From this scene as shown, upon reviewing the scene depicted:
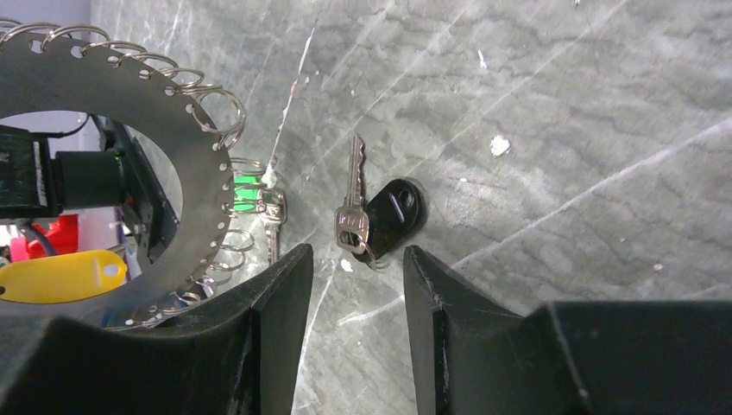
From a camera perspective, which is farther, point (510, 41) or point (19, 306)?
point (19, 306)

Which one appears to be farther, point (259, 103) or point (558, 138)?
point (259, 103)

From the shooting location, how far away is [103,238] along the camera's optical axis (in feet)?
1.90

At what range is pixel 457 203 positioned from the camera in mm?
137

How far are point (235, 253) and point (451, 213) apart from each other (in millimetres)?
182

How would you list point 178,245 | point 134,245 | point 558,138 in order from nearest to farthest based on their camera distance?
point 558,138 → point 178,245 → point 134,245

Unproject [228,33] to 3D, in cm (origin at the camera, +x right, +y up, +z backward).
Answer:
(-9.6, 11.5, -24.8)

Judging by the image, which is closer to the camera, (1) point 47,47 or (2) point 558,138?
(2) point 558,138

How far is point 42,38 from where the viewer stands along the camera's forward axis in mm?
130

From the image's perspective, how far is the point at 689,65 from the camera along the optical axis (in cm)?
8.9

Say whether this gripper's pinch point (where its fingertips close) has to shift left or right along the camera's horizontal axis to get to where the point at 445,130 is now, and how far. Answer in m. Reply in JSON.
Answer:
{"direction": "right", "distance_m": 0.033}

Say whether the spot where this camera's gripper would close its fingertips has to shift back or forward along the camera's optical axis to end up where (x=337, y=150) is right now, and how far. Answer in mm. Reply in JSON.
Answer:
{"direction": "forward", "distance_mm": 32}

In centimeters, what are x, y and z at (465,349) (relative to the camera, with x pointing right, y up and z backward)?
(1.3, -2.0, -5.1)

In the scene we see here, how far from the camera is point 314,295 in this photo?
0.20m

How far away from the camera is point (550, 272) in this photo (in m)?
0.12

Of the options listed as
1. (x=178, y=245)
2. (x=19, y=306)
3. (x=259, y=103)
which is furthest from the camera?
(x=259, y=103)

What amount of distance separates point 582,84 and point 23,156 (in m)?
0.45

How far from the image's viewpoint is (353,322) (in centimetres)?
18.4

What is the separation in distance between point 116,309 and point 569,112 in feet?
0.71

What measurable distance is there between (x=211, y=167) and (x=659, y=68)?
0.591 feet

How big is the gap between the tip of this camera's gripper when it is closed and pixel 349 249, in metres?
0.03

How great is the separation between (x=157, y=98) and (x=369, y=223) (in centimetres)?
10.7

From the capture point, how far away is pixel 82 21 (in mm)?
537

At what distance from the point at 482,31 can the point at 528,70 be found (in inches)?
0.88

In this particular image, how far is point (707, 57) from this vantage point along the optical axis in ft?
0.29

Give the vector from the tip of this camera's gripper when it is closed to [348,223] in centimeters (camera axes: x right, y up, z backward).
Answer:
(-0.6, 1.0, -2.6)

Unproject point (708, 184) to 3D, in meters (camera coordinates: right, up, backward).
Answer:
(0.081, 0.005, -0.089)
